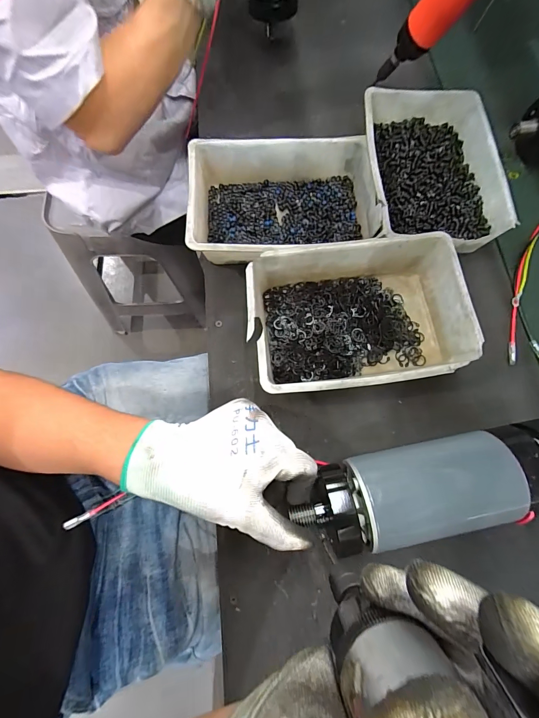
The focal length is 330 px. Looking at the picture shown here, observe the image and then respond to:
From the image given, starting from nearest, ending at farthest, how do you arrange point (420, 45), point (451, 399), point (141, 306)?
point (451, 399)
point (420, 45)
point (141, 306)

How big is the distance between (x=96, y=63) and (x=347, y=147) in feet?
0.906

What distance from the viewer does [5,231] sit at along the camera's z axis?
1.393 metres

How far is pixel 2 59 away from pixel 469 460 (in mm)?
547

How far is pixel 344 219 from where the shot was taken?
1.309 ft

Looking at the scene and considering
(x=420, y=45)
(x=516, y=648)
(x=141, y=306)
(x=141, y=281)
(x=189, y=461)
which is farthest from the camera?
(x=141, y=281)

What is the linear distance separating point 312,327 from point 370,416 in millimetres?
108

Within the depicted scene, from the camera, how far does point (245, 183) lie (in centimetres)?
41.3

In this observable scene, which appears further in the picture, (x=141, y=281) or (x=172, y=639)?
(x=141, y=281)

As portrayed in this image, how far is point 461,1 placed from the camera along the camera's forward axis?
0.335 meters

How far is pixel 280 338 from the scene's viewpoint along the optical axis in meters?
0.347

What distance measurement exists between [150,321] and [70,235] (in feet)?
1.490

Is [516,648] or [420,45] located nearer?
[516,648]

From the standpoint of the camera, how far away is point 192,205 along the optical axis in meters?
0.344

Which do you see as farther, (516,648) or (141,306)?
(141,306)

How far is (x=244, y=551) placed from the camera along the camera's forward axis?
0.294m

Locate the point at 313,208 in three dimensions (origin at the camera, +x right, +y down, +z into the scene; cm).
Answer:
(5.3, -18.4, 40.6)

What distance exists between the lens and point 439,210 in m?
0.388

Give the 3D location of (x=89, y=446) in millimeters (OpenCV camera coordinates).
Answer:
(-146, 71, 270)

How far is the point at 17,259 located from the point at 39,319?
0.261m

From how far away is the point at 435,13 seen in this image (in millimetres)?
353

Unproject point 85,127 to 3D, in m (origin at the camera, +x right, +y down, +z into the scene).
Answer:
(-0.225, -0.284, 0.408)

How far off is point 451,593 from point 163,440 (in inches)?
8.54
